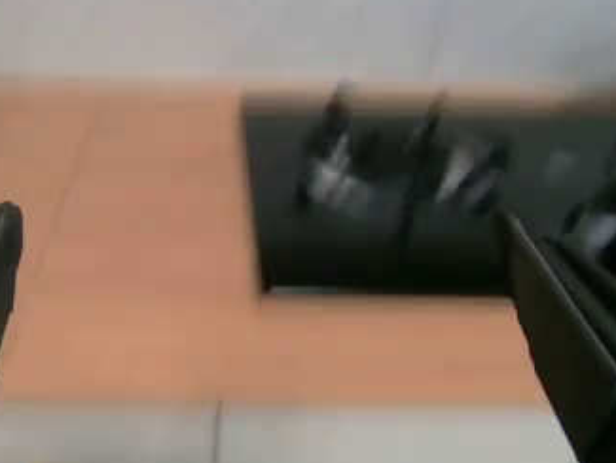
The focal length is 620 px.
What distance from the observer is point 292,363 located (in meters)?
0.43

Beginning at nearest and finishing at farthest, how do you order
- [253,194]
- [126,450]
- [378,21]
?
1. [126,450]
2. [253,194]
3. [378,21]

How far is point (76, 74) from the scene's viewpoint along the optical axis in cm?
81.2

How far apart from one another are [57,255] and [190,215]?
127mm

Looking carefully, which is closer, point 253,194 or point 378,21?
point 253,194

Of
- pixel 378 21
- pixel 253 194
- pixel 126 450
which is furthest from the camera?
pixel 378 21

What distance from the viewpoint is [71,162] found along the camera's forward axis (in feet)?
2.04

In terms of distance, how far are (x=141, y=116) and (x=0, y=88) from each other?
204mm

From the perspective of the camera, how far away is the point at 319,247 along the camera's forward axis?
1.786 feet

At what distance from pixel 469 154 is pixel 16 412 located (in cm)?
50.3

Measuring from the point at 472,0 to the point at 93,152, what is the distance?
0.55 metres

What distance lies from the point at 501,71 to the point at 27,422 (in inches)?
31.30

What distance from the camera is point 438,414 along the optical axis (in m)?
0.43

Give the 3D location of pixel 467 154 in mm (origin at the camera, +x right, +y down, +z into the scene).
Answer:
(162, -79, 674)

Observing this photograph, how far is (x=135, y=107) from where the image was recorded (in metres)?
0.74

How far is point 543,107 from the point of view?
0.86 metres

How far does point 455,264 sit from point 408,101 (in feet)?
1.11

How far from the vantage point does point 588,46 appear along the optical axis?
93.1 centimetres

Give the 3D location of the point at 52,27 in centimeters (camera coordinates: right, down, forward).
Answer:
(-35.2, -28.2, 80.9)

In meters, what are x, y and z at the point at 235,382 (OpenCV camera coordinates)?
(-0.050, 0.103, 0.416)

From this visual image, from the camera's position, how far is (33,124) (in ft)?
2.22

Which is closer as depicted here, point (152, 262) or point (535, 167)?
point (152, 262)

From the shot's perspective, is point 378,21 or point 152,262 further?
point 378,21
